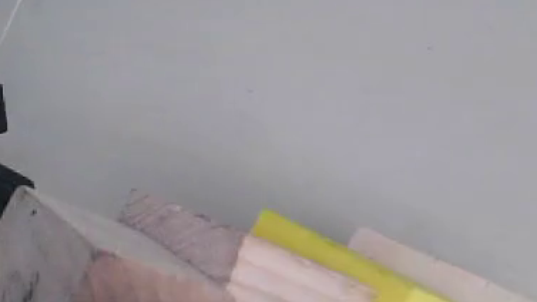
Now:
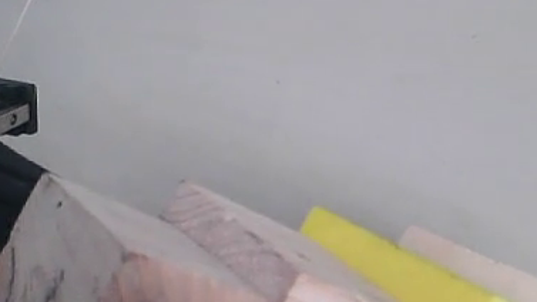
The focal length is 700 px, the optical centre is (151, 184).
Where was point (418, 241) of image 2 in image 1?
[367, 241]
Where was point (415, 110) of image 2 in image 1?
[376, 117]
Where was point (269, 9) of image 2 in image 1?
[243, 20]
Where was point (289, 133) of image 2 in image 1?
[261, 139]
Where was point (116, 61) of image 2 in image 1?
[98, 71]
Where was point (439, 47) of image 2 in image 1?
[398, 57]
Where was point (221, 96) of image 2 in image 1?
[198, 104]
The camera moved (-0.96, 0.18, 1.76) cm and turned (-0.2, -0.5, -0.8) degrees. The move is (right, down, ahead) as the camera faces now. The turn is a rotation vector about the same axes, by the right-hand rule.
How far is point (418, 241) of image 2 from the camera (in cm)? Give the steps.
Same point in image 1: (367, 241)
Lens distortion: small
Without the rotation = (367, 241) rotated by (0.2, 0.5, 0.8) degrees = (373, 242)
Shift in x = 373 − 418 = -45 px
Pixels from centre = 373 − 151 = 222 px
Depth = (focal length × move right − pixels from centre × move ahead) / shift = (700 × (-0.96) − 222 × 1.76) / (-45) = (-672 − 390.72) / (-45) = -1062.72 / (-45) = 23.6 cm
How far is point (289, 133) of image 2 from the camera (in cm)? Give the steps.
Same point in image 1: (261, 139)
Lens distortion: small
Without the rotation = (261, 139) rotated by (0.2, 0.5, 0.8) degrees = (268, 138)
Shift in x = 268 − 289 = -21 px
Pixels from centre = 268 − 151 = 117 px
Depth = (focal length × move right − pixels from centre × move ahead) / shift = (700 × (-0.96) − 117 × 1.76) / (-21) = (-672 − 205.92) / (-21) = -877.92 / (-21) = 41.8 cm
